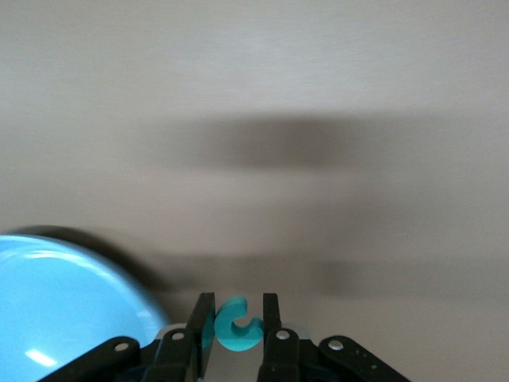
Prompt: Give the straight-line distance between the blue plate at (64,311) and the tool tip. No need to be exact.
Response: Roughly 151 mm.

